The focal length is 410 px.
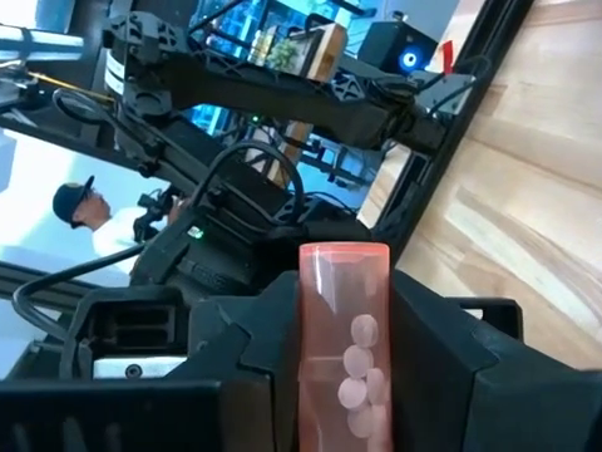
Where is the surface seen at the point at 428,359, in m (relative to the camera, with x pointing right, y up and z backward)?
(0.024, -0.025, -0.076)

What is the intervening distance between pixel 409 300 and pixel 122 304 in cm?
12.9

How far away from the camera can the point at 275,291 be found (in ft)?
0.30

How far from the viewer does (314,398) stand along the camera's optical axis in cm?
9.2

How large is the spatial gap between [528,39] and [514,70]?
37 mm

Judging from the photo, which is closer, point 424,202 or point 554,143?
point 554,143

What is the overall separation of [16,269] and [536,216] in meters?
0.59

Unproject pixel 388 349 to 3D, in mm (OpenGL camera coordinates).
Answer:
(21, -29, -96)

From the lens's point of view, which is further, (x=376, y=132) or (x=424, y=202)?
(x=424, y=202)

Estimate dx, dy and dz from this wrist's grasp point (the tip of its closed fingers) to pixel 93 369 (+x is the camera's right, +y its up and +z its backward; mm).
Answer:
(-95, -39, -52)

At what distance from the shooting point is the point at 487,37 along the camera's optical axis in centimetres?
50.5

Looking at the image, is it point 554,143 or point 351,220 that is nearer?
point 351,220

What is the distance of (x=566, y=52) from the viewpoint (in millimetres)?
397

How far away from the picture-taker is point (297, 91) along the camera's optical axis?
0.43 m

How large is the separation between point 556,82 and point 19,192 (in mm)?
3282

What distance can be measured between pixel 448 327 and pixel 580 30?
454mm

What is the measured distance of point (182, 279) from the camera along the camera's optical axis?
245 millimetres

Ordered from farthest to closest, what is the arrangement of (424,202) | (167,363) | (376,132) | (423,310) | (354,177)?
(354,177), (424,202), (376,132), (167,363), (423,310)

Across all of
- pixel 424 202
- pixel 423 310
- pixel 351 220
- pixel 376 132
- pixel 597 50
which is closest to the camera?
pixel 423 310

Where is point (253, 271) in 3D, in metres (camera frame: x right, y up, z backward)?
(-0.029, -0.028, -0.254)

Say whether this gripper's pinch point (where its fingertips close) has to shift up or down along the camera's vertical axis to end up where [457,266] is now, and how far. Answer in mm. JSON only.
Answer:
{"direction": "down", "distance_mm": 29}

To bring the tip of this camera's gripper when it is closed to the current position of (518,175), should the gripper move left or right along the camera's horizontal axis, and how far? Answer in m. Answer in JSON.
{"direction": "right", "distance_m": 0.211}

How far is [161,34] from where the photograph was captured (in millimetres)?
349

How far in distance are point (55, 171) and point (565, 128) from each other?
322.0 centimetres

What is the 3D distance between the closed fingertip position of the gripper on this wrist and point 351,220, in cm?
18.7

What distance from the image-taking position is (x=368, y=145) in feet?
1.64

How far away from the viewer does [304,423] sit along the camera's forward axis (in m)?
0.09
